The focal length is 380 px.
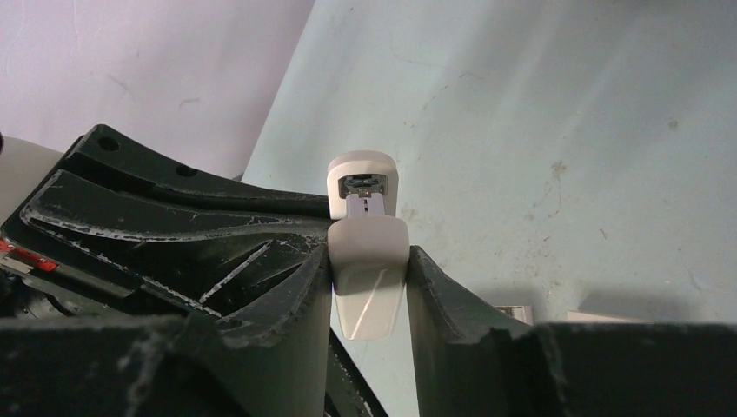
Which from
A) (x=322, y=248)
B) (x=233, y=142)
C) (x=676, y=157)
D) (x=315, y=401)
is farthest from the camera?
(x=233, y=142)

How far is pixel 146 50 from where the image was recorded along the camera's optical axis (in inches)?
21.93

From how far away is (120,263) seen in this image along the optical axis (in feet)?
0.50

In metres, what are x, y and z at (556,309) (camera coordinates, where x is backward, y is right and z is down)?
(-0.260, 0.129, 0.070)

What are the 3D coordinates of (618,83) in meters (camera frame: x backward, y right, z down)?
(-0.254, 0.170, -0.086)

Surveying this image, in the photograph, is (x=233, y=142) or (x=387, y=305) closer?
(x=387, y=305)

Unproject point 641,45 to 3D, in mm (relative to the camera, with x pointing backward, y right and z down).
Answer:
(-248, 181, -110)

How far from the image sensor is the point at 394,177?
15.7 cm

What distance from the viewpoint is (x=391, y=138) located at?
41.4cm

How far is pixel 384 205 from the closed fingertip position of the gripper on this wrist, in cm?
2.3

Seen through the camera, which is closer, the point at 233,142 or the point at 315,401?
the point at 315,401

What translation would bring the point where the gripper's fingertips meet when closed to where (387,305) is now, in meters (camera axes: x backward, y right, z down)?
(-0.006, 0.007, 0.022)

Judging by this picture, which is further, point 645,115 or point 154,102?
point 154,102

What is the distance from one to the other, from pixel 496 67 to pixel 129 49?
1.726ft

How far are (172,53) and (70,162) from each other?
0.51 metres

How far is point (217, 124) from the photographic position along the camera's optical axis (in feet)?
2.18

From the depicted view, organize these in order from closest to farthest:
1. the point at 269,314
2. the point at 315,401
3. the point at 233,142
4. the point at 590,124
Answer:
the point at 269,314 < the point at 315,401 < the point at 590,124 < the point at 233,142

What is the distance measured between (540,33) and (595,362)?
0.34m

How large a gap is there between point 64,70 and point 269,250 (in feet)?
1.84

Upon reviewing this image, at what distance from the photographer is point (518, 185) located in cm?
29.6

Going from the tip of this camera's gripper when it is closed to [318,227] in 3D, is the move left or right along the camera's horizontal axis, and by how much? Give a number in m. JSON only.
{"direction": "left", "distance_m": 0.023}

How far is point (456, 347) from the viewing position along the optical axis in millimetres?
62

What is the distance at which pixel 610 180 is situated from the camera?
248 millimetres

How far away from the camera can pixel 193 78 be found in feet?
2.00

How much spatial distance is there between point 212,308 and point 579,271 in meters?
0.23

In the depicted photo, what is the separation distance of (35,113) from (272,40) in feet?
1.19

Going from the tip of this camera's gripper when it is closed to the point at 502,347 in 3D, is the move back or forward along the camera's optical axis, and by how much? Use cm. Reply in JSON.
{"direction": "back", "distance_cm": 10.7}
